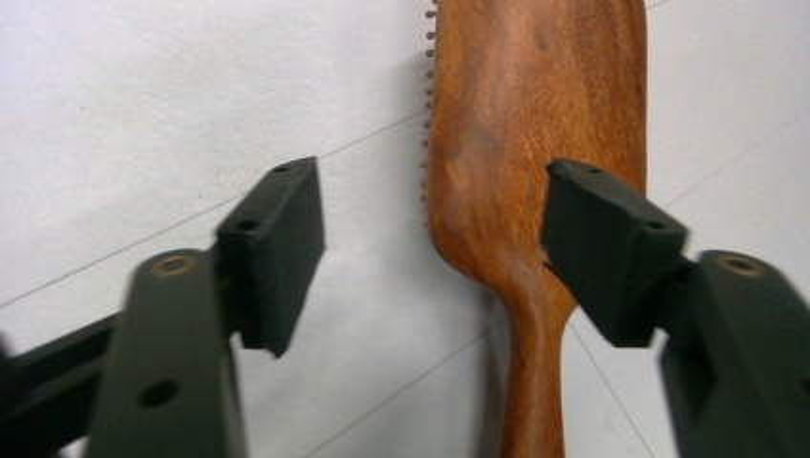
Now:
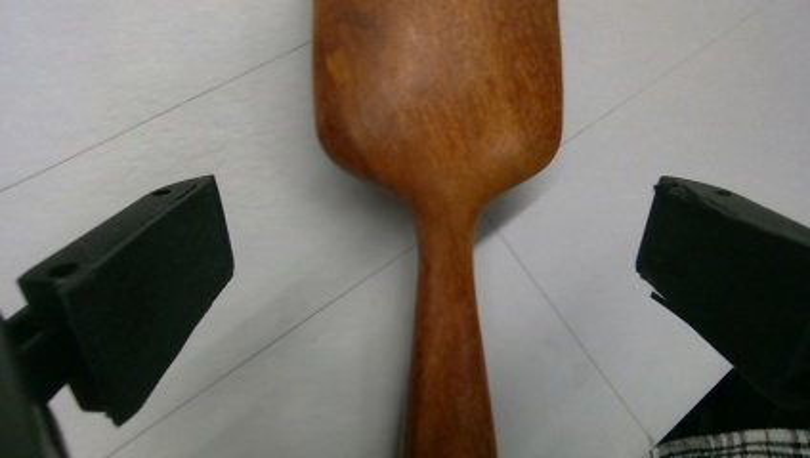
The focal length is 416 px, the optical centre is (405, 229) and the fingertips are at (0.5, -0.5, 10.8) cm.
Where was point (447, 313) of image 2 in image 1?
[539, 408]
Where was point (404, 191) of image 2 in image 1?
[507, 294]
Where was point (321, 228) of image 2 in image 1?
[411, 306]
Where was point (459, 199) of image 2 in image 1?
[557, 304]
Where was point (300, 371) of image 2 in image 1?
[389, 445]
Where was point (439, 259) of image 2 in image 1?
[535, 357]
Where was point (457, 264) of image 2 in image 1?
[550, 363]
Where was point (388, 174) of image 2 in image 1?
[496, 278]
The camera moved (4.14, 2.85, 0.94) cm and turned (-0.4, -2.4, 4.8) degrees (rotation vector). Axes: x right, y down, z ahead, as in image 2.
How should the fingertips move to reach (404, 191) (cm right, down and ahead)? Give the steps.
In image 1: (507, 294)
Lens distortion: small
Corrected for the turn = (507, 294) rotated by (0.4, 2.4, -4.8) degrees = (531, 282)
Shift in x = 531 - 404 = 127 px
Pixels from centre = 531 - 405 = 126 px
Depth = (focal length * move right - pixels from centre * move ahead) / shift = (416 * 4.14 - 126 * 0.94) / 127 = (1722.24 - 118.44) / 127 = 1603.8 / 127 = 12.6 cm
Right of the camera = (x - centre x) * depth / focal length = (404 - 405) * 12.6 / 416 = 0.0 cm
Down from the camera = (y - centre y) * depth / focal length = (191 - 229) * 12.6 / 416 = -1.2 cm
Offset = (right, down, depth) - fingertips = (0.0, -1.2, 12.6) - (0.5, -0.5, 10.8) = (-0.5, -0.7, 1.8) cm
Between the fingers? no
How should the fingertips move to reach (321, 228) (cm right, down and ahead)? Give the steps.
In image 1: (411, 306)
Lens distortion: small
Corrected for the turn = (411, 306) rotated by (0.4, 2.4, -4.8) degrees = (435, 302)
Shift in x = 435 - 321 = 114 px
Pixels from centre = 435 - 405 = 30 px
Depth = (focal length * move right - pixels from centre * move ahead) / shift = (416 * 4.14 - 30 * 0.94) / 114 = (1722.24 - 28.2) / 114 = 1694.04 / 114 = 14.9 cm
Right of the camera = (x - centre x) * depth / focal length = (321 - 405) * 14.9 / 416 = -3.0 cm
Down from the camera = (y - centre y) * depth / focal length = (228 - 229) * 14.9 / 416 = 0.0 cm
Offset = (right, down, depth) - fingertips = (-3.0, 0.0, 14.9) - (0.5, -0.5, 10.8) = (-3.5, 0.5, 4.1) cm
Between the fingers? no
